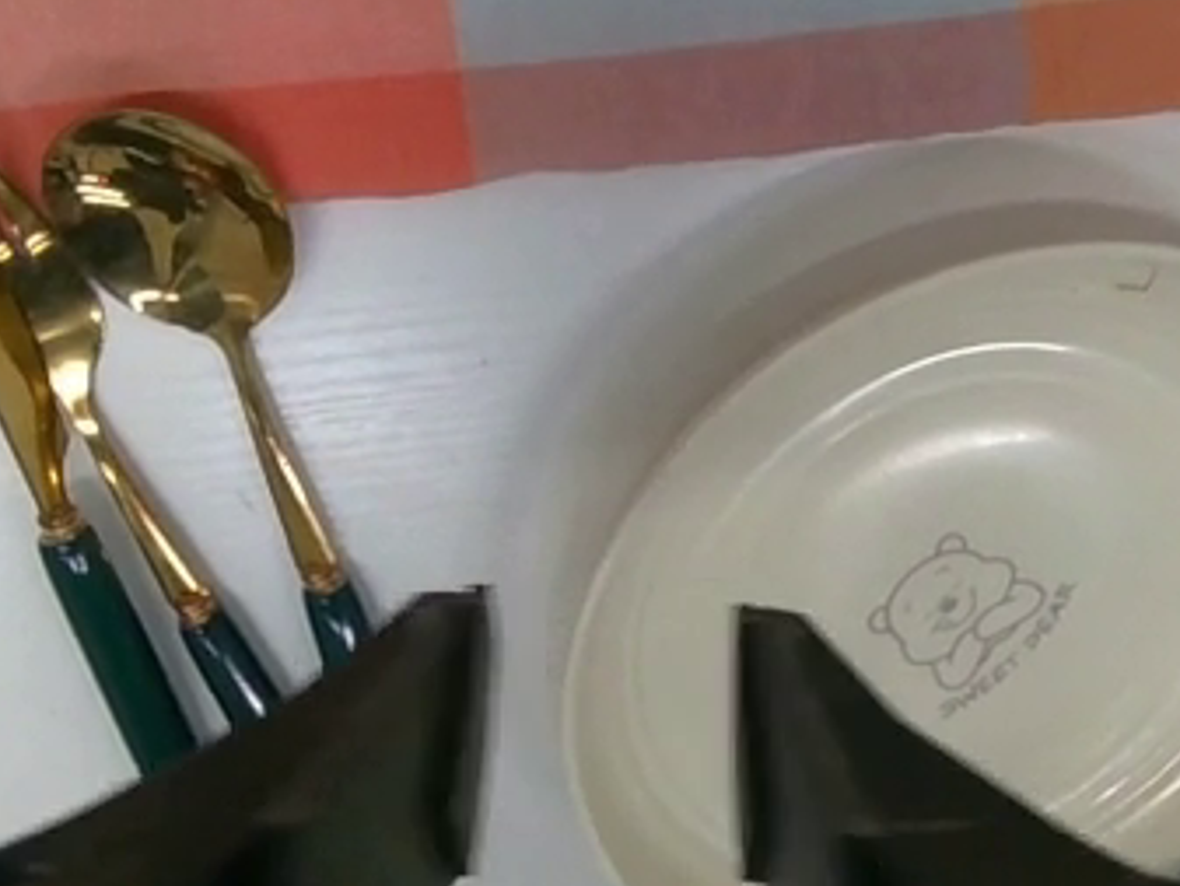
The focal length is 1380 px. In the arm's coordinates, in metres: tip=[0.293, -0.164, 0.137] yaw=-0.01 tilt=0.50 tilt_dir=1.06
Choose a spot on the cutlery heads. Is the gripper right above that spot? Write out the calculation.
Cutlery heads: pixel (64, 243)
Where the gripper would land: (462, 284)
Offset right in the image ≈ -0.067 m
Offset up in the image ≈ 0.016 m
Image right, in the arm's axes = (cos(yaw), sin(yaw)) = (cos(-0.01), sin(-0.01)) = (1.000, -0.010)
Image up, in the arm's axes = (-sin(yaw), cos(yaw)) = (0.010, 1.000)
Move = offset right · image right + offset up · image up = -0.067 · (1.000, -0.010) + 0.016 · (0.010, 1.000) = (-0.067, 0.017) m
Target = tip + move = (0.293, -0.164) + (-0.067, 0.017) = (0.226, -0.147) m
Length of the move = √((-0.067)² + 0.017²) = 0.069 m
Lined up (within 0.02 m)? 0.069 ≥ 0.02, so no
